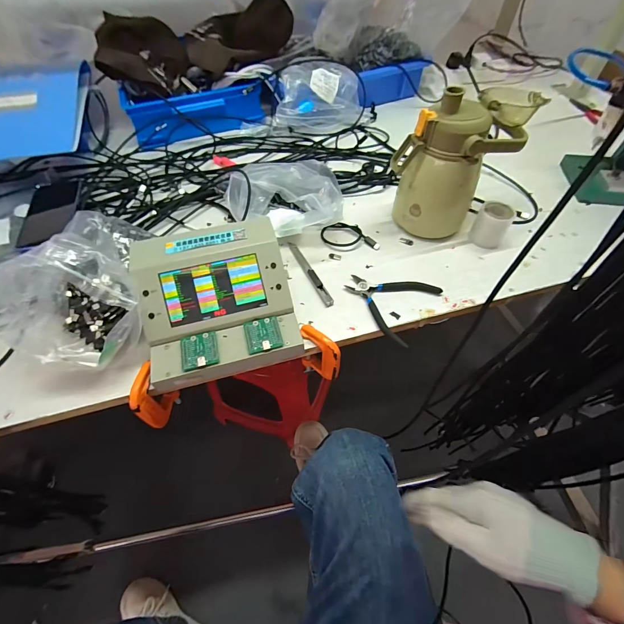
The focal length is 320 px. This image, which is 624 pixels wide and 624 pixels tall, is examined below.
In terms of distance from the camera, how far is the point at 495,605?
0.564 metres

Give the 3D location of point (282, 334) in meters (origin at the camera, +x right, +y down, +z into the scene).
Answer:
(-0.035, 0.025, 0.372)

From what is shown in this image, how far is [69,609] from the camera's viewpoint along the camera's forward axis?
88.5 cm

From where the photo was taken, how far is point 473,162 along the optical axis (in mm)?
407

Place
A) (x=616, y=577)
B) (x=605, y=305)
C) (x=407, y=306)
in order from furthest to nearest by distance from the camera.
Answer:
(x=605, y=305), (x=407, y=306), (x=616, y=577)

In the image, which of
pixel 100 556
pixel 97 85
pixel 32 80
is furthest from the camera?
pixel 100 556

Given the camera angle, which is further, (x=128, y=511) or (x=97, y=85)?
(x=128, y=511)

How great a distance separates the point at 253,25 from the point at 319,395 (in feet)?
3.097

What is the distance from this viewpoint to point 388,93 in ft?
2.475

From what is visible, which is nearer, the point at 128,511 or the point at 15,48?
the point at 15,48

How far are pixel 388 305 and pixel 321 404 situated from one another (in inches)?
25.43

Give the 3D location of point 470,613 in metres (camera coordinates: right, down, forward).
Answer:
(0.283, 0.537, 0.576)

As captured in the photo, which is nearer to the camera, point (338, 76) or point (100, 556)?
point (338, 76)

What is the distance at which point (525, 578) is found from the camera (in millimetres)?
238

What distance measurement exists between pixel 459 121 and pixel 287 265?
0.280m

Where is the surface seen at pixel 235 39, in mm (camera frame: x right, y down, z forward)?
(-169, -596, 708)

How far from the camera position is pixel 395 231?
512 millimetres

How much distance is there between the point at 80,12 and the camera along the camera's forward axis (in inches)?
37.90

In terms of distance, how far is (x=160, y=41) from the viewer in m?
0.686

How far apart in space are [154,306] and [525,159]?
0.751 metres

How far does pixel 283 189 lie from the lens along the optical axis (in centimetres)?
51.6

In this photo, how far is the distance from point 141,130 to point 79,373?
0.514 m

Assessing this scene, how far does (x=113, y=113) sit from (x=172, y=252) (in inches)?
22.32
